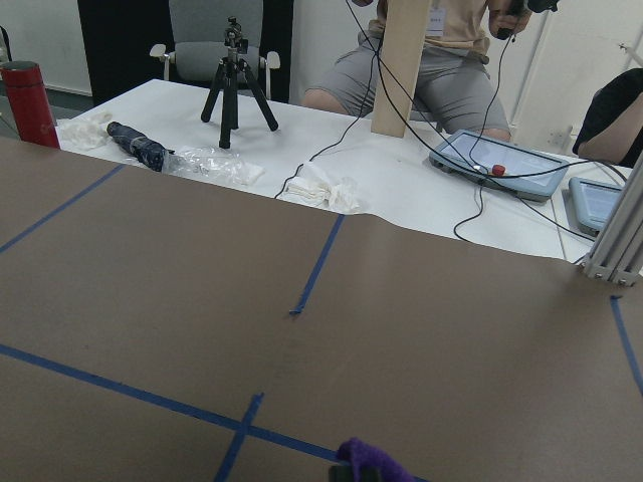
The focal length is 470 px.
(1) Depth-wise, how much farther is the surface at x=180, y=137 than the surface at x=519, y=276?
Solution: Roughly 56 centimetres.
(2) Depth-wise, how much farther is the surface at x=54, y=246 than the surface at x=56, y=442?
Solution: Roughly 22 centimetres.
(3) Depth-wise, how much farther is the surface at x=365, y=75 than the surface at x=479, y=214?
Solution: Roughly 51 centimetres.
(4) Say the depth of the surface at x=558, y=456.
Solution: Maybe 44 centimetres.
(5) How long would a straight line from the surface at x=56, y=442 to the surface at x=54, y=246 be?
Solution: roughly 31 centimetres
(6) how far away is the surface at x=519, y=276 from the surface at x=558, y=456
Solution: Approximately 27 centimetres.
